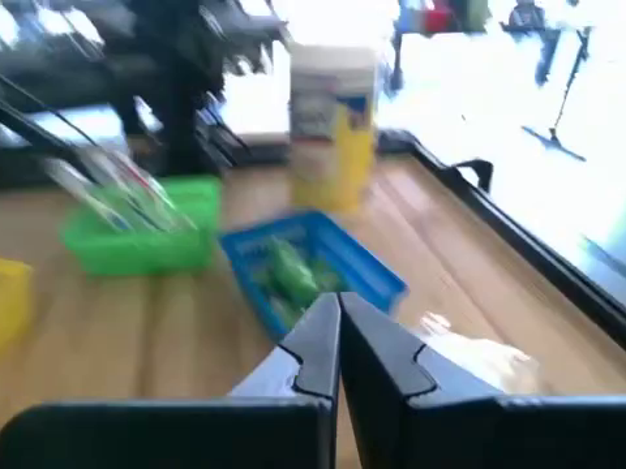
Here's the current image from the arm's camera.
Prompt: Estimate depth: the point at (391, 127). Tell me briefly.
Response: Along the camera's viewing axis, the point at (391, 127) is 764mm out.

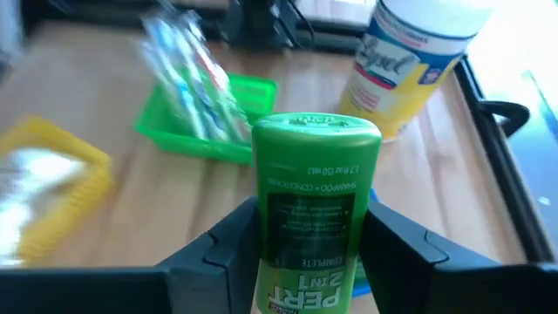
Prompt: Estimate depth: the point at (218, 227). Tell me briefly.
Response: Along the camera's viewing axis, the point at (218, 227) is 76mm out.

